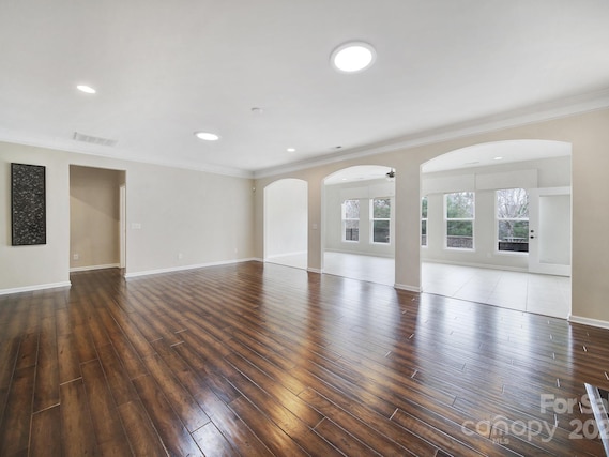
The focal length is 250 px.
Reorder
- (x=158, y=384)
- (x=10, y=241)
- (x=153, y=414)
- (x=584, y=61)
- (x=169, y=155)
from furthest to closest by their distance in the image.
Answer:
(x=169, y=155) > (x=10, y=241) > (x=584, y=61) > (x=158, y=384) > (x=153, y=414)

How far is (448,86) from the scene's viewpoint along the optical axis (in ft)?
8.99

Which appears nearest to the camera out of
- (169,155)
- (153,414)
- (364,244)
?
(153,414)

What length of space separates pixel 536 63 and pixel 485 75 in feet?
1.30

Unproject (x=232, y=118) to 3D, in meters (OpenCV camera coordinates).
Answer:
(-1.02, -1.59, 3.67)

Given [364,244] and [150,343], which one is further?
[364,244]

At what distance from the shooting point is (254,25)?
192 centimetres

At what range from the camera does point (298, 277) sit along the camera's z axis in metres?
5.57

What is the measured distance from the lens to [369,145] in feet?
16.2

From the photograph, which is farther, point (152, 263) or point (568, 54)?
point (152, 263)

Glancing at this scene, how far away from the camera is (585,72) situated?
8.19 ft

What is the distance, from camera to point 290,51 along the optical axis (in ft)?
7.26

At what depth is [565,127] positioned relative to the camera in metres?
3.11

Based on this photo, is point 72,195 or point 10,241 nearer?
point 10,241

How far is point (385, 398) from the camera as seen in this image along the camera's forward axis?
1.77 m

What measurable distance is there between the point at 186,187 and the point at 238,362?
533 cm

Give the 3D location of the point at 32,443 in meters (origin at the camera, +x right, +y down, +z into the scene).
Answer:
(-1.50, 1.19, 1.42)

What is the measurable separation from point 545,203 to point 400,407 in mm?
6845

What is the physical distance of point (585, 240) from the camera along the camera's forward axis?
302 centimetres

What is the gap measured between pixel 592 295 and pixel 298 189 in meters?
7.65

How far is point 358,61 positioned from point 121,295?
188 inches

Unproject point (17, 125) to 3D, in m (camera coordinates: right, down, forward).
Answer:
(-4.52, -1.62, 4.08)

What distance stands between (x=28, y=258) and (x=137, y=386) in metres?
4.51
